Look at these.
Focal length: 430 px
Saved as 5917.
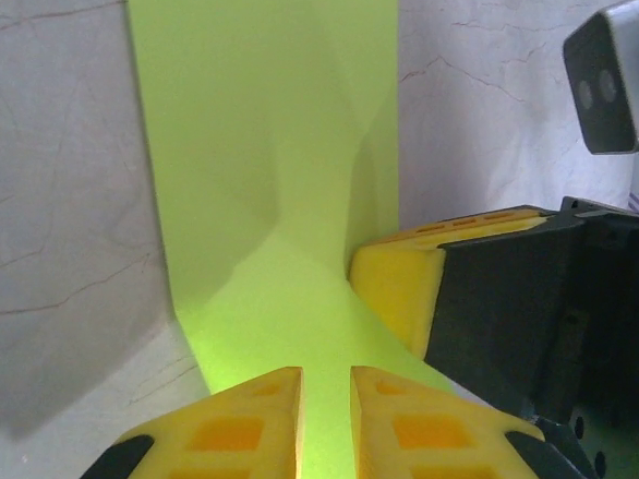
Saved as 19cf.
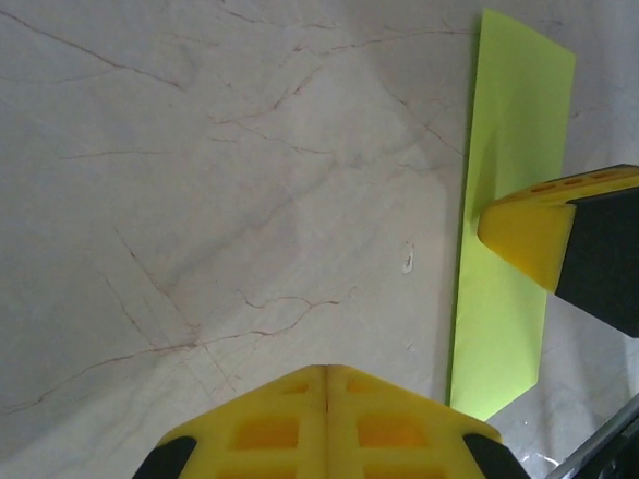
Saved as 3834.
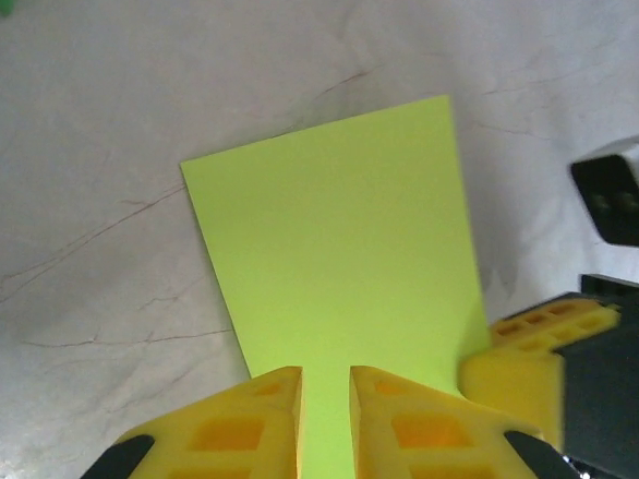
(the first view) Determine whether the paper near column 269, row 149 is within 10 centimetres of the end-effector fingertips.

Yes

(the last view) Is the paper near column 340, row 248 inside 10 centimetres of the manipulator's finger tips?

Yes

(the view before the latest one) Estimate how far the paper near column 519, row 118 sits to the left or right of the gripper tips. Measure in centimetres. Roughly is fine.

Right 10 centimetres

